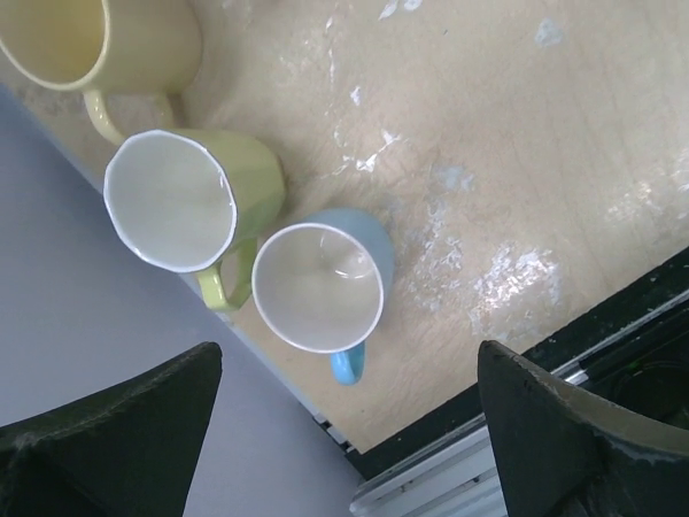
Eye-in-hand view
**Question:** Is your hand currently to the left of the cream-yellow cup at <90, 45>?
**Answer:** no

**Question:** Answer up or down. In the frame, which way is the light blue cup at <323, 272> from the cream-yellow cup at <90, 45>?
**Answer:** down

**Question:** Given that the light blue cup at <323, 272> won't move, must the cream-yellow cup at <90, 45> go left or right to reach it?
**Answer:** right

**Question:** Suppose the gripper extends 300 mm forward. Do the fingertips end up beyond the point level with the light blue cup at <323, 272>?
**Answer:** yes

